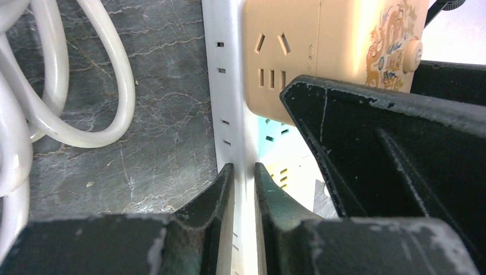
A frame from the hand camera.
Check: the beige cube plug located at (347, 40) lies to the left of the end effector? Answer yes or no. No
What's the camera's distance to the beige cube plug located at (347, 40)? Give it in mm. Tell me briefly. About 76 millimeters.
